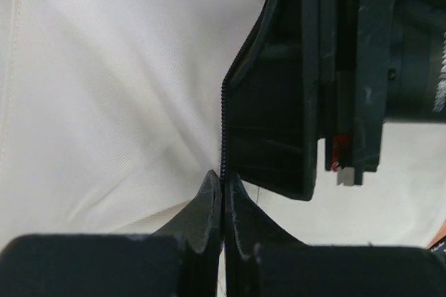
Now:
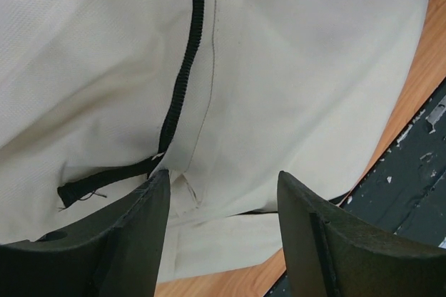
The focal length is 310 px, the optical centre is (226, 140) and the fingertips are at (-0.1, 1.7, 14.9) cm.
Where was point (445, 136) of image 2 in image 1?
out of view
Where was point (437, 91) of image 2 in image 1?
out of view
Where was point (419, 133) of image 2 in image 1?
[436, 262]
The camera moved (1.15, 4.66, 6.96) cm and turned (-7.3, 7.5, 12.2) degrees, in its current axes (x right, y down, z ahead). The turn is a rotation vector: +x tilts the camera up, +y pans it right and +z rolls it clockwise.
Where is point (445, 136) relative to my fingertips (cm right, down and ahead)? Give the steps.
In image 1: out of view, so can't triangulate
Depth ≈ 29.2 cm
Right of the camera ≈ 21.0 cm
Down from the camera ≈ -0.4 cm
From the fingertips = (right, down, depth) - fingertips = (21.0, -0.4, 29.2) - (-0.1, 1.7, 14.9) = (21.1, -2.1, 14.3) cm
Between the fingers? no
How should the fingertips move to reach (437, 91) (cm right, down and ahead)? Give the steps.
In image 1: out of view, so can't triangulate
Depth ≈ 28.3 cm
Right of the camera ≈ 19.5 cm
Down from the camera ≈ -4.6 cm
From the fingertips = (right, down, depth) - fingertips = (19.5, -4.6, 28.3) - (-0.1, 1.7, 14.9) = (19.6, -6.3, 13.4) cm
Between the fingers? no
